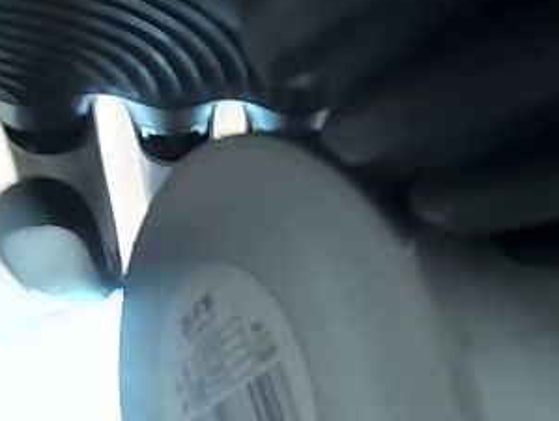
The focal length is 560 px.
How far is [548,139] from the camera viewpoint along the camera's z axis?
5.6 centimetres

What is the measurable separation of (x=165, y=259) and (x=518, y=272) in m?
0.060

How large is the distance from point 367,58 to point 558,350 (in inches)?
1.50

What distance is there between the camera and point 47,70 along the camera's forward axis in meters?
0.088

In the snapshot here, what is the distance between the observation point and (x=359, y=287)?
0.067 meters

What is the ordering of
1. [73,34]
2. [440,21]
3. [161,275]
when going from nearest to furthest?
[440,21] → [73,34] → [161,275]

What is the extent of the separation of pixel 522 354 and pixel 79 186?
0.086 m

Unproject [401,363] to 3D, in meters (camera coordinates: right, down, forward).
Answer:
(0.014, 0.018, 0.063)

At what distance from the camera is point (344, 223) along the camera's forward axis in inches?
2.69

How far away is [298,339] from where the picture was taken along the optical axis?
0.077 meters

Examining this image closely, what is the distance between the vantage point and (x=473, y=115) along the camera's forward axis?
0.058 meters

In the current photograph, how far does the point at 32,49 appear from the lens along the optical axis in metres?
0.084

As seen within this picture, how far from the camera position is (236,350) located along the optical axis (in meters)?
0.087

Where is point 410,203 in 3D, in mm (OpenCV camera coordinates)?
(15, -1, 65)

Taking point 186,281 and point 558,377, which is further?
point 186,281

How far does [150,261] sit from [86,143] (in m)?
0.026

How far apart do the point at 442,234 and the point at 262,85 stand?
1.32 inches

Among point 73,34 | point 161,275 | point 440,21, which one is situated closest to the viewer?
point 440,21

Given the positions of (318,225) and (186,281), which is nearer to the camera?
(318,225)

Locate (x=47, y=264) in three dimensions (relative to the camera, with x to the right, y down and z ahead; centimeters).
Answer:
(-4.4, 1.0, 10.8)

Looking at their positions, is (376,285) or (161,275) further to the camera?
(161,275)

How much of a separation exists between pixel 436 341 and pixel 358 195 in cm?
1.9

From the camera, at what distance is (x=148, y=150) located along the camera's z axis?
0.123 m
